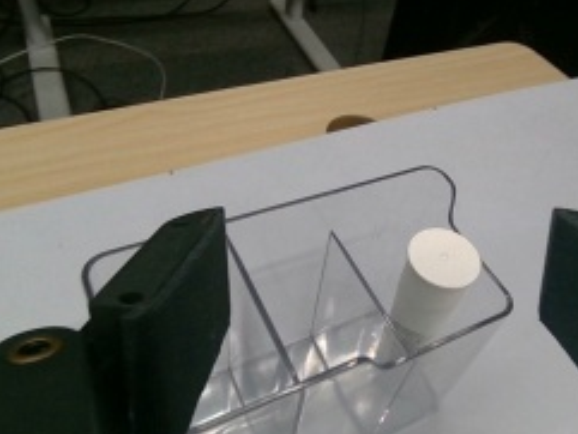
From this vantage point, how far off is the spot at pixel (480, 217)? -> 0.318 m.
Judging from the image, how far is the spot at pixel (236, 1) from the spot at pixel (217, 147)? -> 1.562 m.
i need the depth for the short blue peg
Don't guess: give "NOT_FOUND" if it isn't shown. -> NOT_FOUND
